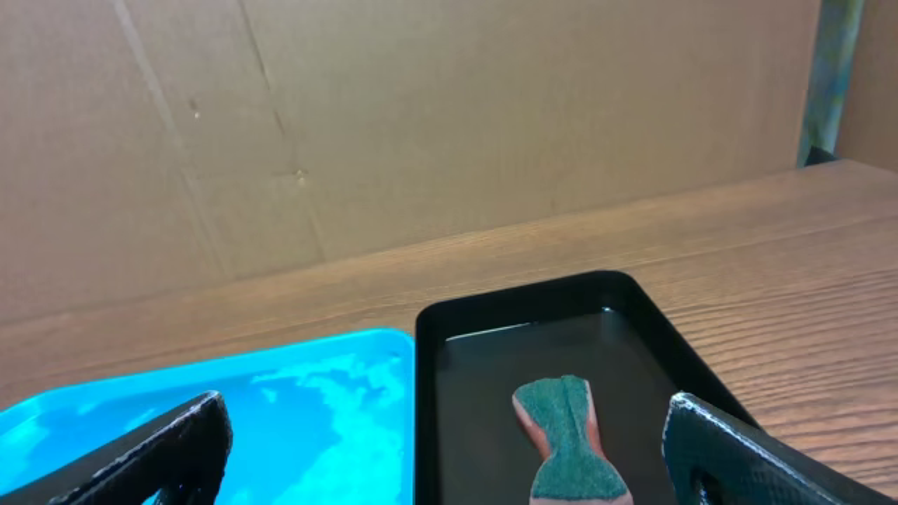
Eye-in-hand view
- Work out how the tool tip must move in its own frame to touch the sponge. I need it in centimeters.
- 7.1 cm right, 14.0 cm down and 9.8 cm forward in the gripper frame.
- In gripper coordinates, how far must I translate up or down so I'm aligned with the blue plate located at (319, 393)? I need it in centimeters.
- The TCP, moving up or down in the tool frame to center on the blue plate located at (319, 393), needs to go 20.2 cm down.
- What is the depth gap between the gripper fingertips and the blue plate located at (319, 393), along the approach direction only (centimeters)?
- 23.1 cm forward.
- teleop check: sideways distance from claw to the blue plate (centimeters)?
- 10.9 cm left or so.
